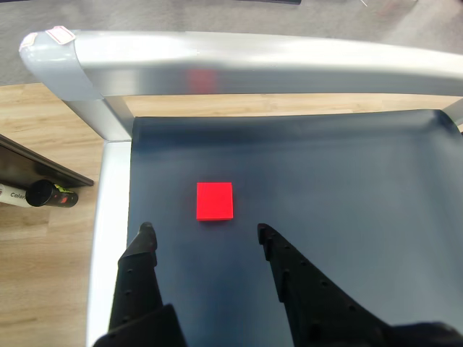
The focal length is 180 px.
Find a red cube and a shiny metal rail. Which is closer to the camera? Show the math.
Red cube: at (214, 199), depth ≈ 14.9 cm
Shiny metal rail: at (105, 65), depth ≈ 10.8 cm
Compare the depths: 10.8 < 14.9
Answer: shiny metal rail
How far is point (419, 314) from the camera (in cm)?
16.8
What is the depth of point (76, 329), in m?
0.717
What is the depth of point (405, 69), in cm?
14.1
